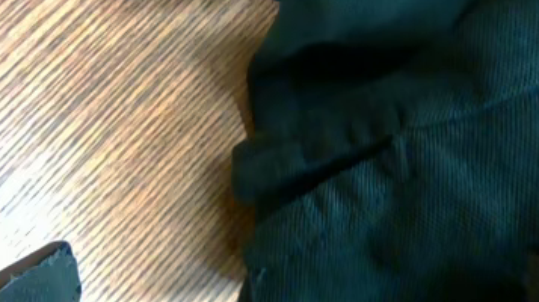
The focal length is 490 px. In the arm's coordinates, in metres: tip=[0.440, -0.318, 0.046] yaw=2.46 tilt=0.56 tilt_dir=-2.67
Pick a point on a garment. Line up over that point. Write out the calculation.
Garment: pixel (520, 82)
Spot straight below the gripper: (294, 261)
Gap right in the image: about 0.044 m
Gap up in the image: about 0.037 m
Image right, in the arm's axes = (cos(yaw), sin(yaw)) = (cos(2.46), sin(2.46)) = (-0.777, 0.630)
Image up, in the arm's axes = (-sin(yaw), cos(yaw)) = (-0.630, -0.777)
Move = gap right * image right + gap up * image up = 0.044 * (-0.777, 0.630) + 0.037 * (-0.630, -0.777) = (-0.057, -0.001) m
Goal = tip + move = (0.440, -0.318) + (-0.057, -0.001) = (0.383, -0.319) m
Distance to move = sqrt((-0.057)^2 + (-0.001)^2) = 0.057 m
Lined up already (within 0.02 m)? 0.057 >= 0.02, so no
